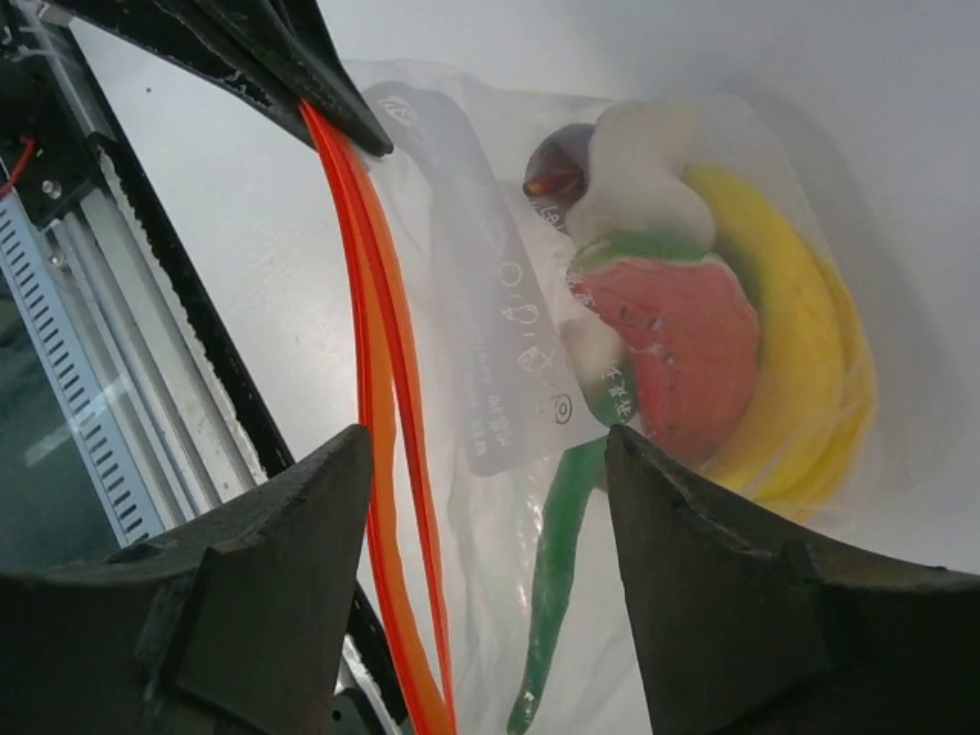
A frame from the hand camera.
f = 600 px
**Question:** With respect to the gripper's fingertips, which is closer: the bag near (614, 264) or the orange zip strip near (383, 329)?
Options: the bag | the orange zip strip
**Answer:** the orange zip strip

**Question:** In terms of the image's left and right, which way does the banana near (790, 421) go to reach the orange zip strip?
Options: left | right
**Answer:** left

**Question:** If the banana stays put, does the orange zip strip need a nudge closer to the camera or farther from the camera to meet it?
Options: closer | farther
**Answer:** farther

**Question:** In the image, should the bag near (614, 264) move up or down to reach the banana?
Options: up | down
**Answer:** down

